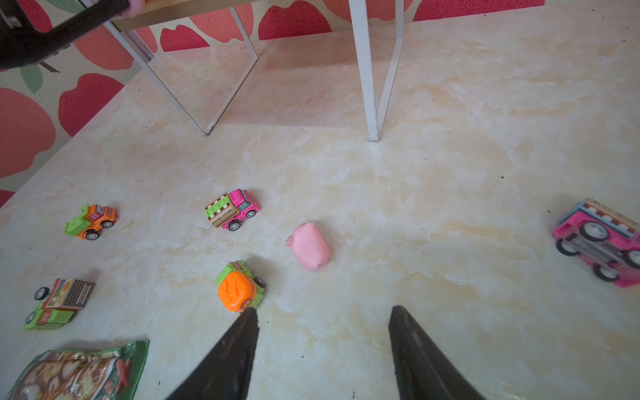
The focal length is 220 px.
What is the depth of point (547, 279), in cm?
16.7
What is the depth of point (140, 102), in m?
0.52
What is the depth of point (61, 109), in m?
0.54
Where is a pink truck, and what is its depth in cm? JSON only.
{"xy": [587, 227], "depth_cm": 15.2}
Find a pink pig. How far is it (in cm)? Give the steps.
Location: (307, 243)
Edge pixels: (295, 228), (323, 264)
Apparent size = √((323 − 295)² + (264 − 228)²) = 46 px
Actual size ≈ 4.1 cm
Depth = focal length × actual size ÷ apparent size = 220 × 4.1 ÷ 46 = 19.6 cm
